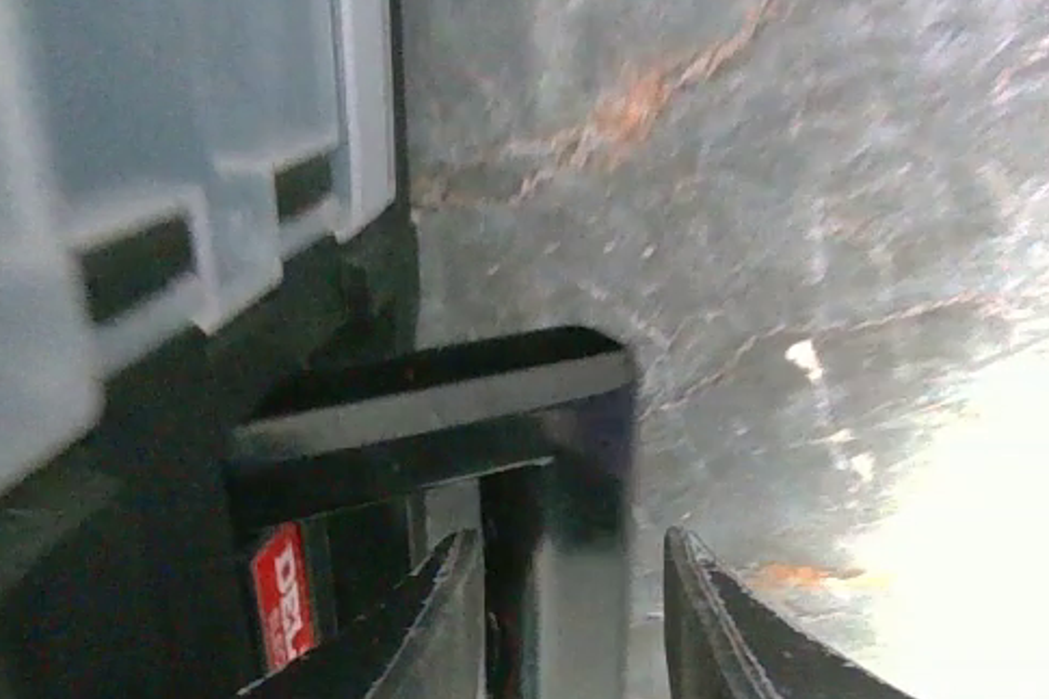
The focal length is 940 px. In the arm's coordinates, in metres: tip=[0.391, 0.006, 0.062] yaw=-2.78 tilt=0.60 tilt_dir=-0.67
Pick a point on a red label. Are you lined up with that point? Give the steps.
Red label: at (284, 600)
Going straight down, the gripper lands at: (574, 550)
Offset right in the picture ≈ -0.031 m
Offset up in the picture ≈ 0.002 m
Picture right, in the arm's axes = (cos(yaw), sin(yaw)) = (cos(-2.78), sin(-2.78)) = (-0.935, -0.354)
Picture up, in the arm's axes = (-sin(yaw), cos(yaw)) = (0.354, -0.935)
Move = offset right · picture right + offset up · picture up = -0.031 · (-0.935, -0.354) + 0.002 · (0.354, -0.935) = (0.030, 0.009) m
Goal = tip + move = (0.391, 0.006) + (0.030, 0.009) = (0.421, 0.015) m
Distance to move = √(0.030² + 0.009²) = 0.031 m
Lined up (within 0.02 m)? 0.031 ≥ 0.02, so no
